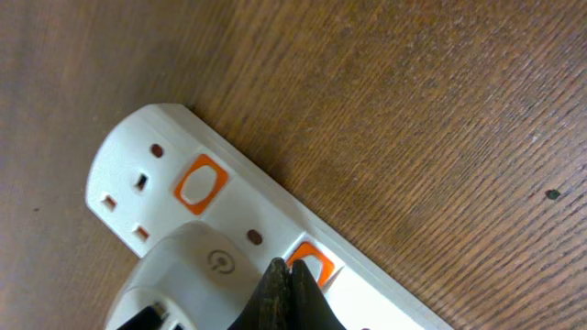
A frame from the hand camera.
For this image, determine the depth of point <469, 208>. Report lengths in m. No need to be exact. 0.11 meters
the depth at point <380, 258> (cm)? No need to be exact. 13 centimeters
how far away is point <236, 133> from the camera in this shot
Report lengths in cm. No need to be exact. 14 centimeters
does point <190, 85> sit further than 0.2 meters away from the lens No
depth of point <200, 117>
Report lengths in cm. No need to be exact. 15 centimeters
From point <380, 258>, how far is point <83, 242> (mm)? 190 millimeters
